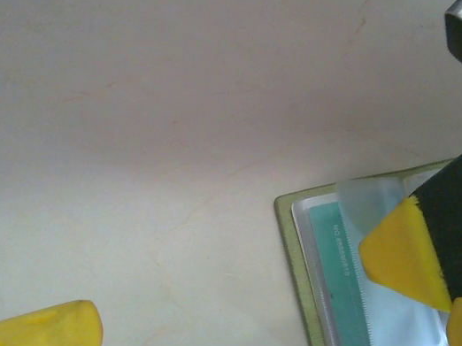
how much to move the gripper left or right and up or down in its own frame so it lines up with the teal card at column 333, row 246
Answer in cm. Right: 3.3 cm, down: 3.7 cm
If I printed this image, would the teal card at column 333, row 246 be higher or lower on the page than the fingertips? Higher
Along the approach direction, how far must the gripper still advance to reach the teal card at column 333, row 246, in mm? Approximately 85 mm
